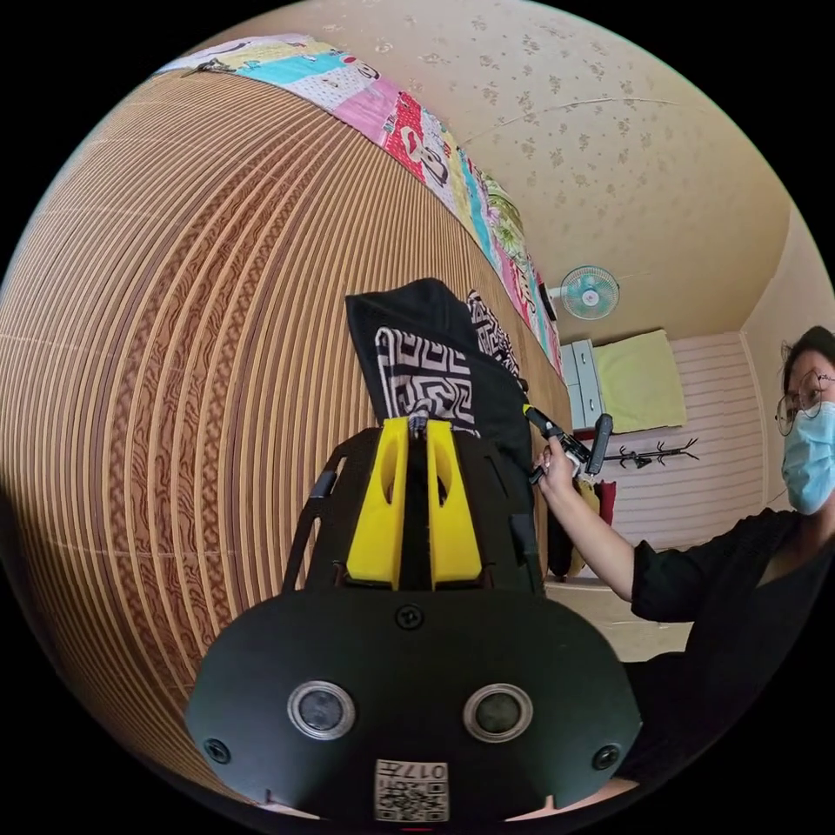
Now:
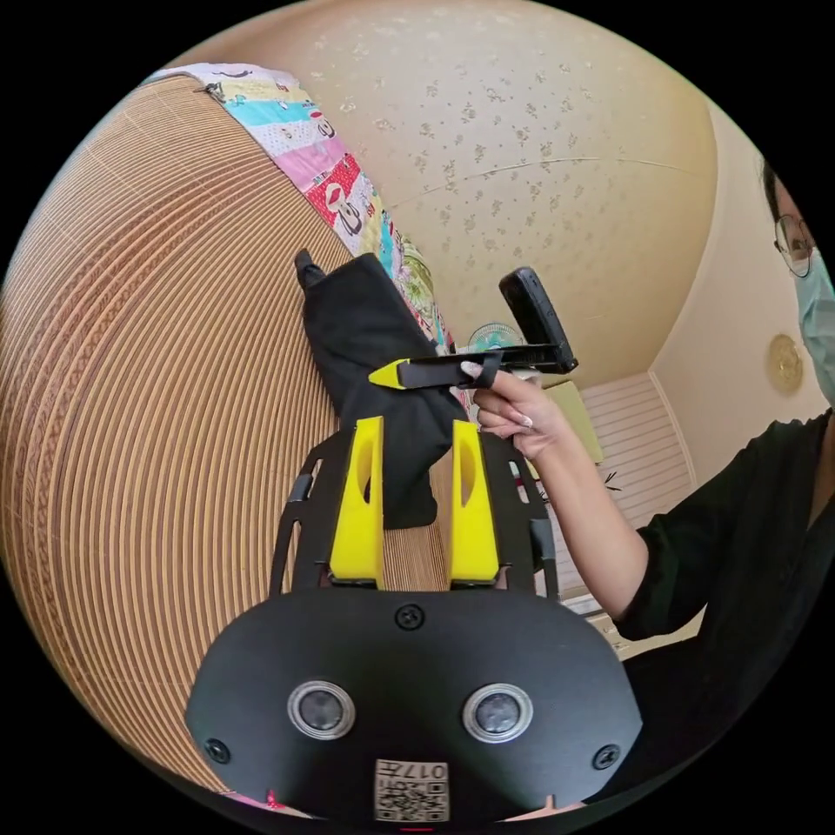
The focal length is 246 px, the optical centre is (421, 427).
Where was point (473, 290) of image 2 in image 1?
[564, 229]
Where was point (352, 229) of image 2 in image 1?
[440, 178]
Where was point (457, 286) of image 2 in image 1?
[547, 224]
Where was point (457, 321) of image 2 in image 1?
[548, 261]
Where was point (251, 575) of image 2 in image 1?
hidden
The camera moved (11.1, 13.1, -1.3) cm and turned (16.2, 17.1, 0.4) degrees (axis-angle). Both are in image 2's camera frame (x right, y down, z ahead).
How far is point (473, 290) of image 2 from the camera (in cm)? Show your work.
Same point in image 1: (564, 229)
Lens distortion: too large to triangulate
Depth by eye ≈ 169.6 cm
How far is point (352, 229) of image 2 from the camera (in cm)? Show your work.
Same point in image 1: (440, 178)
Lens distortion: too large to triangulate
Depth by eye ≈ 64.4 cm
